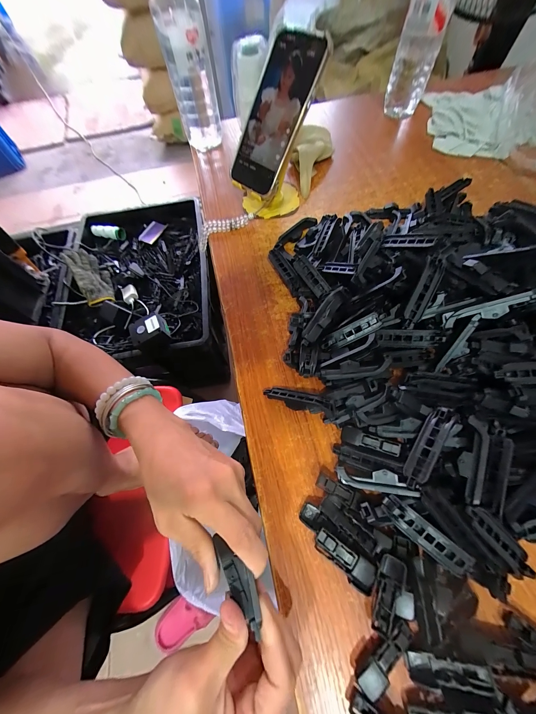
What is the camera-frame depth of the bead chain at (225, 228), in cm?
39.2
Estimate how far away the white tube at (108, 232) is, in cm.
88.0
